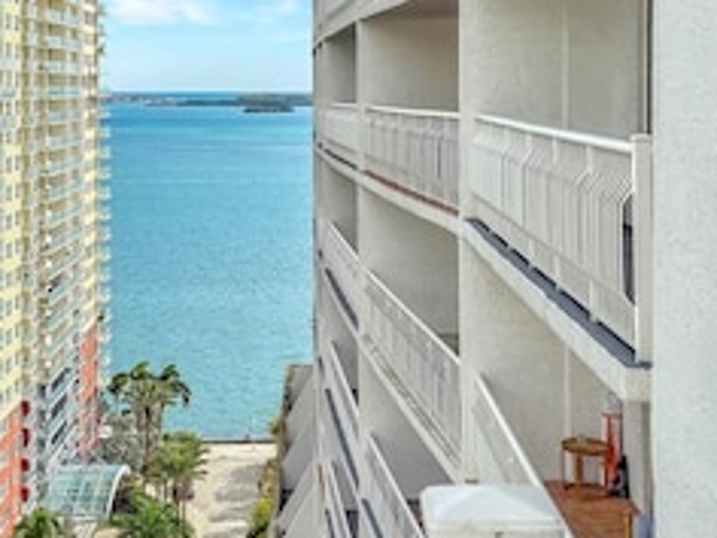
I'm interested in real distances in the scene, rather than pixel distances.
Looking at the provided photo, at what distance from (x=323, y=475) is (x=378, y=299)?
396 inches

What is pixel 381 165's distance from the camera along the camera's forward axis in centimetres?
1491

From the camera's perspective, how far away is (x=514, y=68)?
10423 mm

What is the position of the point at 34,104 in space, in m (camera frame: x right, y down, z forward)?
(-16.55, -8.38, 66.38)

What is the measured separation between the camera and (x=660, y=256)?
5495 millimetres

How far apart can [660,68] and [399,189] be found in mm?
8236

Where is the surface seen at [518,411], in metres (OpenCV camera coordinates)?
(1.22, 1.10, 10.35)

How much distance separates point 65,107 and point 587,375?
6700cm

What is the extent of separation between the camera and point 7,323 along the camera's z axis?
60293mm

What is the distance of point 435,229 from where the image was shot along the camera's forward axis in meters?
16.0

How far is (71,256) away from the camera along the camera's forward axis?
76914mm

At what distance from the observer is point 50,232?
70.4 metres

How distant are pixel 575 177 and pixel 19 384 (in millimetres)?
59679

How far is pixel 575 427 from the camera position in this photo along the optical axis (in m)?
10.4

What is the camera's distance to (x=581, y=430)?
10.4 meters

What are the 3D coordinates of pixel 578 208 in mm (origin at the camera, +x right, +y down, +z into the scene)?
(1134, -317, 6914)
